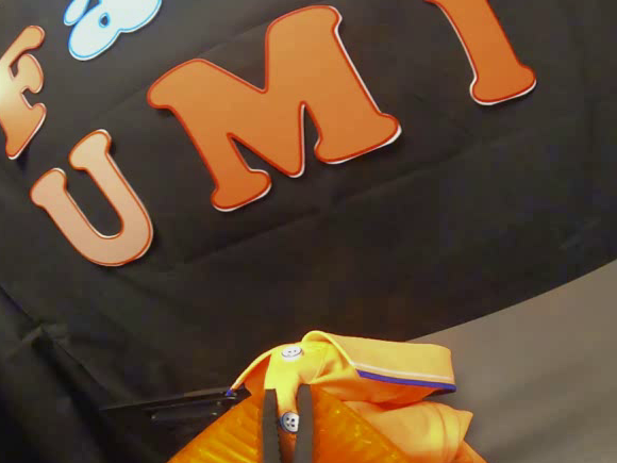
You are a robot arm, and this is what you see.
What's the length of the vector from the spot at <138, 7> to the spot at <444, 133>, in metres?
around 0.693m
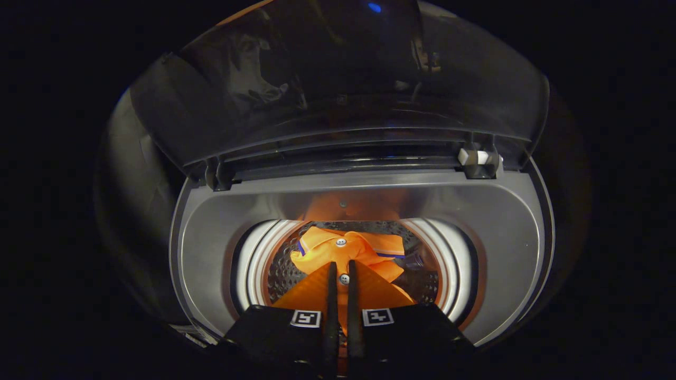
What's the length of the vector from the spot at <290, 180> to the spot at <210, 183>, in metres?
around 0.054m
